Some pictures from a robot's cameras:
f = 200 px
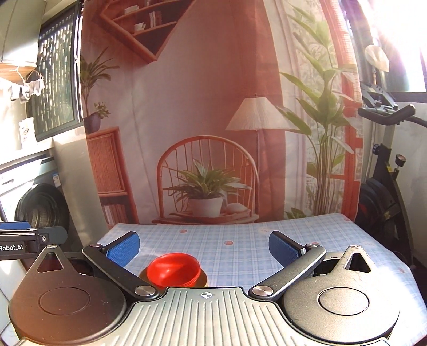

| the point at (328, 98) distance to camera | 62.6 cm |
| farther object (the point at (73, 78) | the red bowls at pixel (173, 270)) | The point at (73, 78) |
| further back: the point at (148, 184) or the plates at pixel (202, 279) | The point at (148, 184) |
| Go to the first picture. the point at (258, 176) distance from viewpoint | 77.6 cm |
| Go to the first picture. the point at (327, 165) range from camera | 71.5 cm |
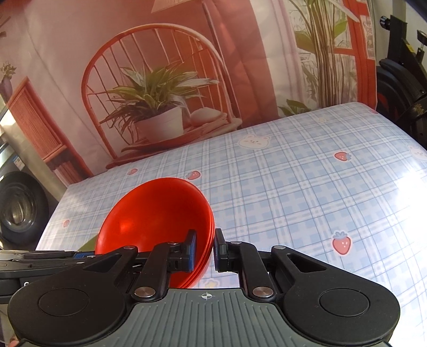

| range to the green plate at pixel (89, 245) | 26.2 cm |
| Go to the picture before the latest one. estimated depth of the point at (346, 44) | 52.3 cm |
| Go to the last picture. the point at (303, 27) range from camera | 38.3 cm |
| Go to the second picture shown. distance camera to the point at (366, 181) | 23.8 cm |
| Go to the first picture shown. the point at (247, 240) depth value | 61.5 cm |
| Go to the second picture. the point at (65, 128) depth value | 51.4 cm |
